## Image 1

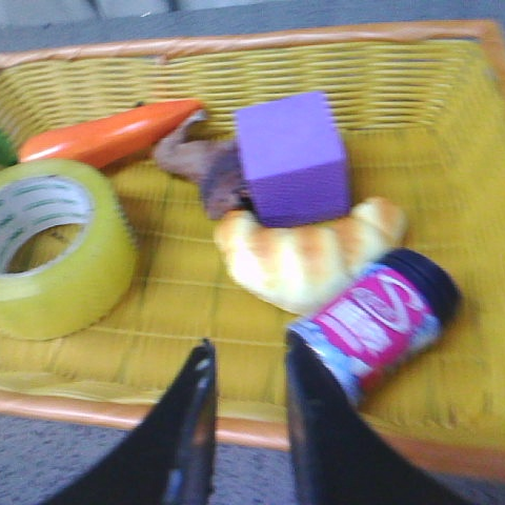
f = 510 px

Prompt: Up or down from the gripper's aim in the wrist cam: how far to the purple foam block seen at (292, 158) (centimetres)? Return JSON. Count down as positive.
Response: {"down_cm": -1.0}

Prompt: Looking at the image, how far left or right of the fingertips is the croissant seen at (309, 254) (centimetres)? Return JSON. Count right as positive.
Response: {"right_cm": 3.8}

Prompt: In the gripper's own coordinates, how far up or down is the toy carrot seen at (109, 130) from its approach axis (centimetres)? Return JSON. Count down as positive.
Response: {"down_cm": -1.3}

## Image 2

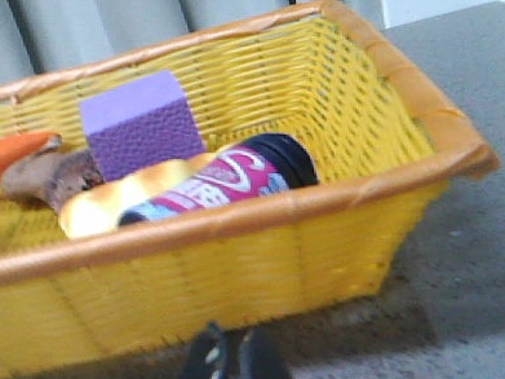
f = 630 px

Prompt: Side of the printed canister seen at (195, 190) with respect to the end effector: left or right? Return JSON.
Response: {"result": "left"}

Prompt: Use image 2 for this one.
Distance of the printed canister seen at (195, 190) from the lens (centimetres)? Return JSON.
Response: {"result_cm": 25.0}

